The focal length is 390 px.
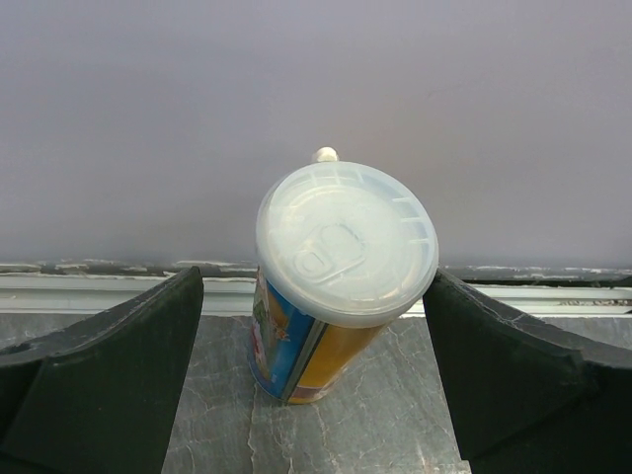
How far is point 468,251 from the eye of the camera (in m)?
0.363

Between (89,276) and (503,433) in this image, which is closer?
(503,433)

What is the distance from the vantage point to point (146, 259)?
317 millimetres

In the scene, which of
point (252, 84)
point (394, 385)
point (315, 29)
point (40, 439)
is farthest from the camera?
point (394, 385)

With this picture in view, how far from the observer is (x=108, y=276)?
12.12 inches

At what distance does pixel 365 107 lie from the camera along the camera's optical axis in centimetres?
20.2

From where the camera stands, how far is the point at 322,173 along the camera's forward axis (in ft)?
0.478

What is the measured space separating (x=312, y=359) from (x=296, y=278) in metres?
0.048

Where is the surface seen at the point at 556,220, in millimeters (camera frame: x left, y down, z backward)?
(-205, -15, -326)

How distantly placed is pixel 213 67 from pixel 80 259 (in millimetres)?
214

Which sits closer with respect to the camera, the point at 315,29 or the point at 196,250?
the point at 315,29

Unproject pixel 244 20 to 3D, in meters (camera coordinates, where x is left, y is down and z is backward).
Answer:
(0.029, -0.090, -0.157)

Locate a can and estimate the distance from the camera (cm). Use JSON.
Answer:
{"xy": [341, 247], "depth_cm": 12.9}

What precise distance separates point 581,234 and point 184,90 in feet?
1.167

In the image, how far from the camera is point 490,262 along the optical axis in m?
0.385

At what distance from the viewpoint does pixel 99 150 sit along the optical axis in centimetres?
21.1

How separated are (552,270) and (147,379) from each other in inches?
16.62

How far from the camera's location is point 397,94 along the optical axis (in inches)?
7.77
